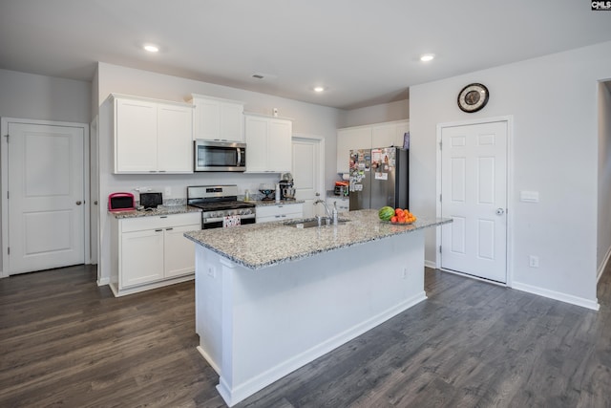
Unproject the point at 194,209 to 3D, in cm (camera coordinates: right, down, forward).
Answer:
(-136, 7, 399)

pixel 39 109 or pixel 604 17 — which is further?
pixel 39 109

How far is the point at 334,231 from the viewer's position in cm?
258

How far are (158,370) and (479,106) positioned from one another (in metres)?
4.31

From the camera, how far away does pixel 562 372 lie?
7.47 ft

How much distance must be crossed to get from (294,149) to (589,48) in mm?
4028

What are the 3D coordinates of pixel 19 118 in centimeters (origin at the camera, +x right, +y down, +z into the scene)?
(-370, -110, 423)

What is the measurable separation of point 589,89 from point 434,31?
176 centimetres

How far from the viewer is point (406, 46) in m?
3.29

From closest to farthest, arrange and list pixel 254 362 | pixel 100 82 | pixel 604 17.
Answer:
pixel 254 362, pixel 604 17, pixel 100 82

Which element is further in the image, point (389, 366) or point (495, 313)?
point (495, 313)

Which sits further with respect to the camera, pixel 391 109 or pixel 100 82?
pixel 391 109

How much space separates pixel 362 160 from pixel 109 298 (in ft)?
12.5

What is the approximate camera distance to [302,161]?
5.97 m

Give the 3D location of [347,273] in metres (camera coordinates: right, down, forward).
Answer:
(0.35, 0.57, 2.67)

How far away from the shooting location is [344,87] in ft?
15.9

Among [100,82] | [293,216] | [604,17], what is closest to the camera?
[604,17]

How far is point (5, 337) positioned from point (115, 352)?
1.05m

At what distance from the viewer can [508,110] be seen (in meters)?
3.82

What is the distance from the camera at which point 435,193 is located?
4578mm

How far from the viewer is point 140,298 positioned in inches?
140

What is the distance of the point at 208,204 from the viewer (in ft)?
14.8

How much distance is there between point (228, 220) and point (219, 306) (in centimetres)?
207
